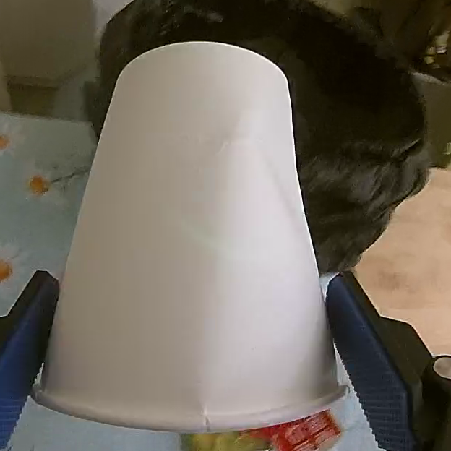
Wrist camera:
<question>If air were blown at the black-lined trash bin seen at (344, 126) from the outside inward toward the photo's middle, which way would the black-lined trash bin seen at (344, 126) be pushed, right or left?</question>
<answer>left</answer>
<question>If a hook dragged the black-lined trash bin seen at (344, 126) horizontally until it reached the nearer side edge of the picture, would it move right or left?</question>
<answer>right</answer>
